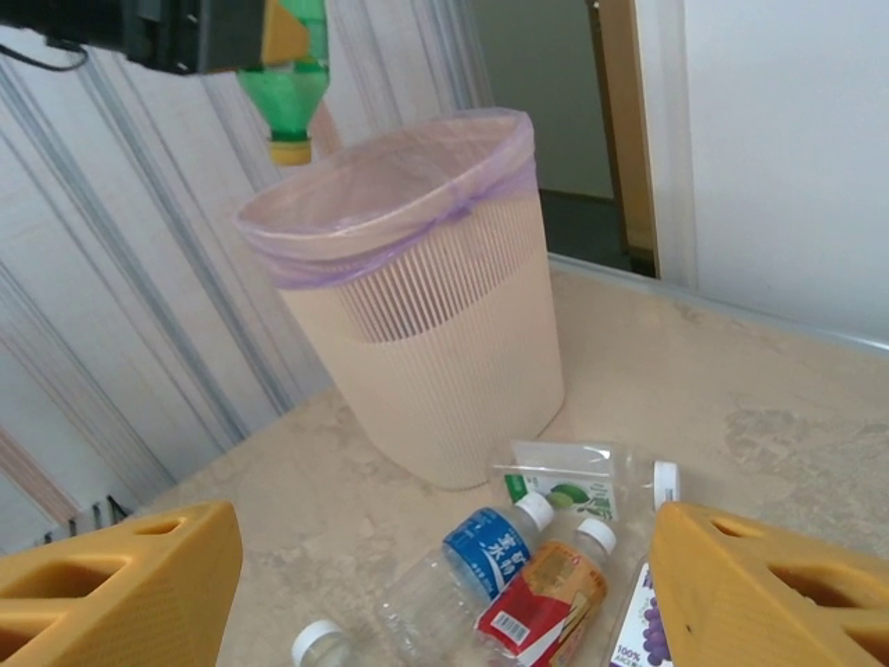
Increasing the gripper's distance from the label requires a lateral move to the left.
Increasing the gripper's distance from the green bottle requires a lateral move to the right.
In this shot, the vertical image direction of the label with respect to the green bottle is down.
